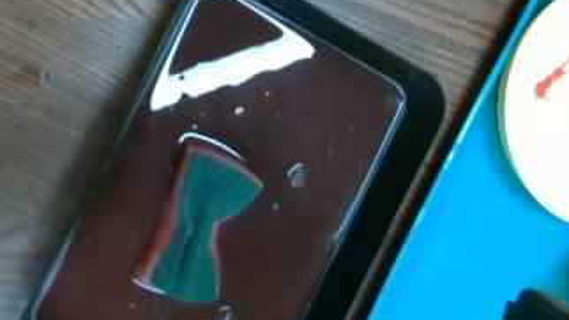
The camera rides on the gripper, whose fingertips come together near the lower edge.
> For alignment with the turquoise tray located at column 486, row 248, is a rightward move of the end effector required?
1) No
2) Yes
2) Yes
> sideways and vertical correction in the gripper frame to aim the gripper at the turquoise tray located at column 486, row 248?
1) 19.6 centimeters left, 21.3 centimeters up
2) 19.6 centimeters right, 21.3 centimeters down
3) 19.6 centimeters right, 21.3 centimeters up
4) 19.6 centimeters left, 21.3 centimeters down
2) 19.6 centimeters right, 21.3 centimeters down
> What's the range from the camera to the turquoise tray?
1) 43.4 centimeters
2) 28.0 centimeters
1) 43.4 centimeters
